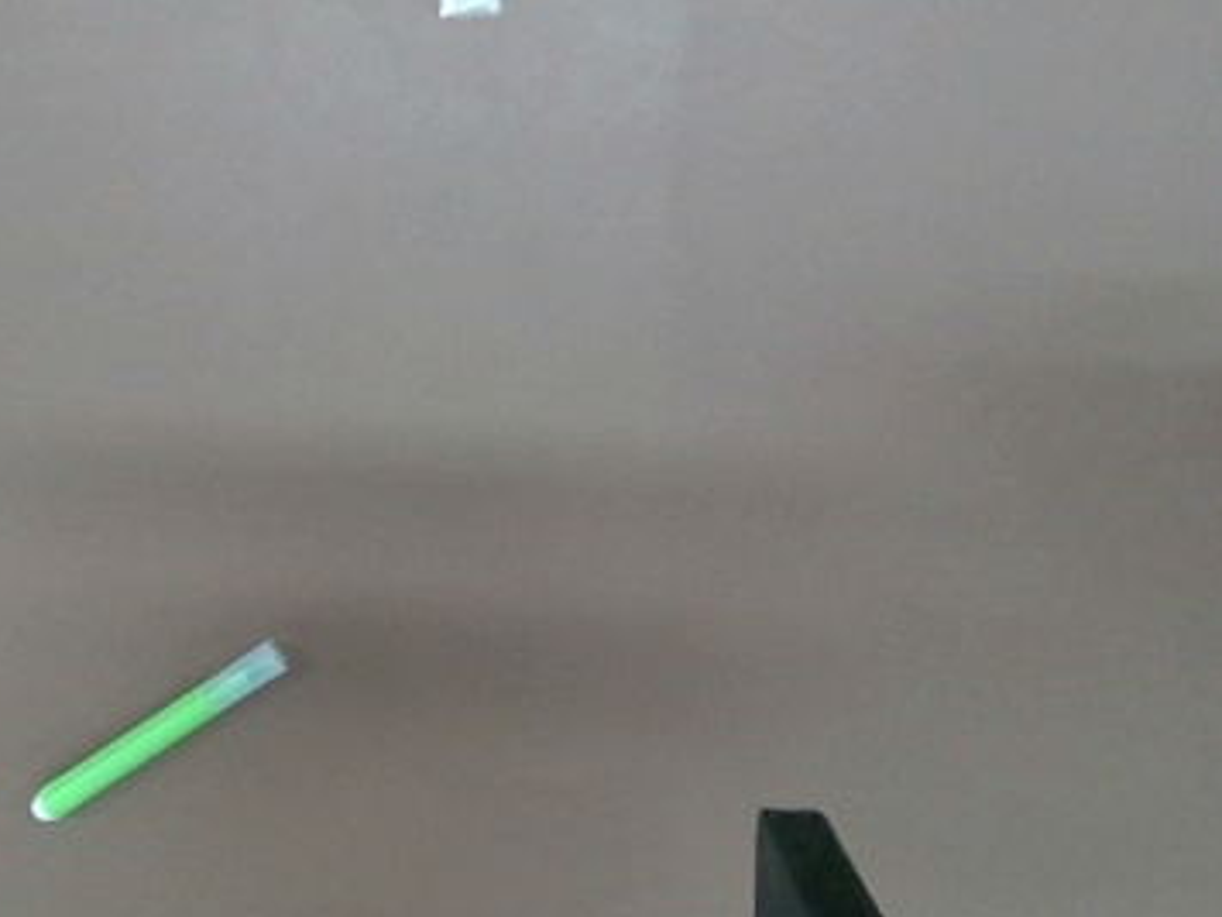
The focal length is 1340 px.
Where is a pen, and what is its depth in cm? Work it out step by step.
Position in the image: (159, 733)
Edges: (33, 816), (282, 652)
Size in the image = √((282 − 33)² + (816 − 652)²) = 298 px
True size ≈ 14.0 cm
Distance from the camera = focal length × true size / size in the image = 1340 × 14.0 / 298 = 63.0 cm
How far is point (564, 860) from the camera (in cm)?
60.5
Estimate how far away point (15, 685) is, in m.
0.600
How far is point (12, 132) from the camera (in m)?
0.567
